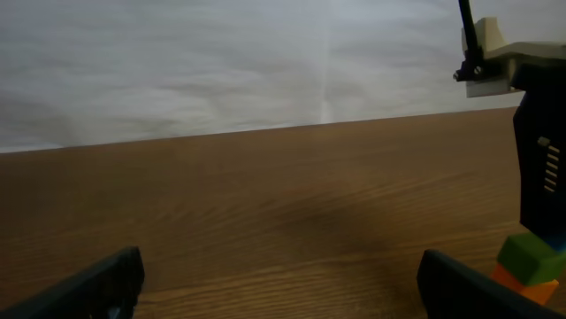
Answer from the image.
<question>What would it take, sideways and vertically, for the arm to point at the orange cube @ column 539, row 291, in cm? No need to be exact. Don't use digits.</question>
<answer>right by twenty centimetres; down by eleven centimetres</answer>
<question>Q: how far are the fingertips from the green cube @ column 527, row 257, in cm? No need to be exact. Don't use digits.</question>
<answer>twenty-two centimetres</answer>
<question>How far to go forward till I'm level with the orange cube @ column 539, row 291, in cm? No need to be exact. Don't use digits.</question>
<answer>nine centimetres</answer>
